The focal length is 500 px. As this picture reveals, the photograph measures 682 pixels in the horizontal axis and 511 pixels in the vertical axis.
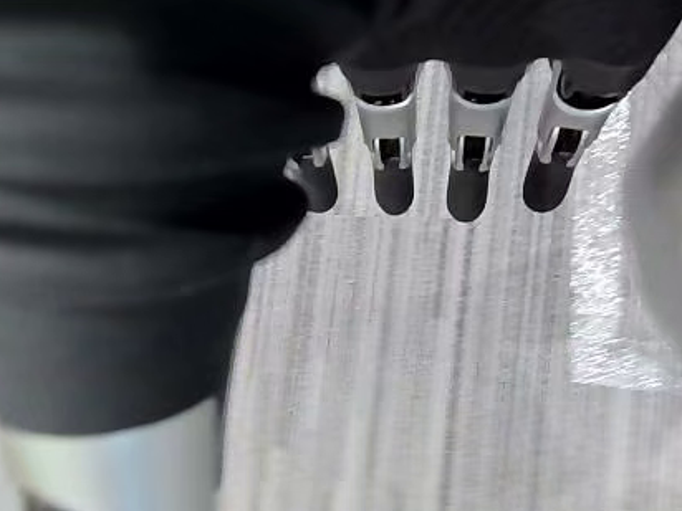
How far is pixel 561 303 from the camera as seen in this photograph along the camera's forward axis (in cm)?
56.7

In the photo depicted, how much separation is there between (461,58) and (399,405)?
23.82 inches

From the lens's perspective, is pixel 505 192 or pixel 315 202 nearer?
pixel 315 202

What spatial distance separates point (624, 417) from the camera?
20.54 inches

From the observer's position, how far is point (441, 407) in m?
0.618

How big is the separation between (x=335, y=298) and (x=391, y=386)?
148 mm

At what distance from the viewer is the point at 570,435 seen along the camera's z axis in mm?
545

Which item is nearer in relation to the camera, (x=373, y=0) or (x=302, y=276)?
(x=373, y=0)

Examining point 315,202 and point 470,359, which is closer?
point 315,202

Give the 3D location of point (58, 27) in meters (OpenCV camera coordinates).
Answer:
(-0.024, -0.019, 0.046)

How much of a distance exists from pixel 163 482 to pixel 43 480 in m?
0.014

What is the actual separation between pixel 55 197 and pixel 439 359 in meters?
0.611

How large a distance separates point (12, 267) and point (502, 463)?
2.038 feet

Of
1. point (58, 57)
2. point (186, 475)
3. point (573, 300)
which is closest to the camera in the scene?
point (58, 57)

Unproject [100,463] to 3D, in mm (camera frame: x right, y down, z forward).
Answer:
(-30, 26, 62)

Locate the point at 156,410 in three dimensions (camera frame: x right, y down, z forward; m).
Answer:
(-0.023, 0.020, 0.064)

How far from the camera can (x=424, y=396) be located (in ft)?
2.064

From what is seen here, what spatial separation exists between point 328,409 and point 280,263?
0.228 metres

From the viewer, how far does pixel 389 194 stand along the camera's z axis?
16.9 centimetres

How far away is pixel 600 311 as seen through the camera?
0.547m

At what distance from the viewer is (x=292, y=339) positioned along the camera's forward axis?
73.5cm

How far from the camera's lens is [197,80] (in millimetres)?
52

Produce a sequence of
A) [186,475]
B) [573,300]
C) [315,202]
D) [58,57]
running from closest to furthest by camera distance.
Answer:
[58,57], [186,475], [315,202], [573,300]
